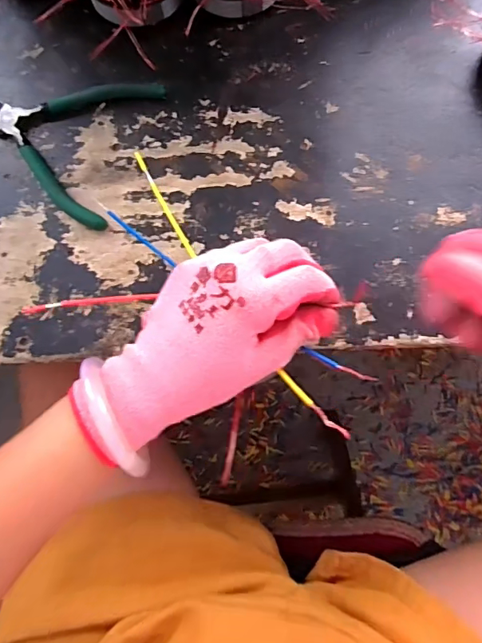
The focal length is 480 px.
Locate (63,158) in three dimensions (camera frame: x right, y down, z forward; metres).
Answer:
(-0.146, -0.138, 0.375)

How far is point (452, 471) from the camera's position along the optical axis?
0.886 metres

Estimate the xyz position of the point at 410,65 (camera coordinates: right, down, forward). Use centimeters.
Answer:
(14.8, -22.3, 37.0)

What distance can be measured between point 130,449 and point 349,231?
211mm

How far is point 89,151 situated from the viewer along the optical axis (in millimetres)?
375

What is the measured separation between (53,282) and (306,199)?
201 mm

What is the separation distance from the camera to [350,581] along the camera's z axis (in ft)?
1.612

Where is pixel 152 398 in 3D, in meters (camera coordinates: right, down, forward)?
(-0.046, 0.034, 0.273)

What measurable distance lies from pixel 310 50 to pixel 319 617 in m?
0.435

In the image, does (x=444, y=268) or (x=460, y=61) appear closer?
(x=444, y=268)

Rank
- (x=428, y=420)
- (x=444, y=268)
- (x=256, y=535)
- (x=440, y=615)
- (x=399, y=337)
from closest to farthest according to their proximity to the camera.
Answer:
(x=444, y=268) → (x=399, y=337) → (x=440, y=615) → (x=256, y=535) → (x=428, y=420)

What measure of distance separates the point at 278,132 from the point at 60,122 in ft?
0.602

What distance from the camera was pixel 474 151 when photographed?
364 millimetres

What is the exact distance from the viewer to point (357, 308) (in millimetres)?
354

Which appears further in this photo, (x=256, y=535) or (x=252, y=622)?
(x=256, y=535)

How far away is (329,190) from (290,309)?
13.9 centimetres

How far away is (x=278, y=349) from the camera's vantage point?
0.947 ft

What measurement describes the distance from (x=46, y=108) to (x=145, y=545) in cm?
35.8

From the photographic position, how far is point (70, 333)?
359 millimetres

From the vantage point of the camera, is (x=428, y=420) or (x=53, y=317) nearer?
(x=53, y=317)

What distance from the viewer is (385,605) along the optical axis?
452 millimetres

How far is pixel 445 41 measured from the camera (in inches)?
14.39

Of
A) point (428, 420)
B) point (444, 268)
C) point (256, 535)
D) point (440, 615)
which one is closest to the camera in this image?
point (444, 268)
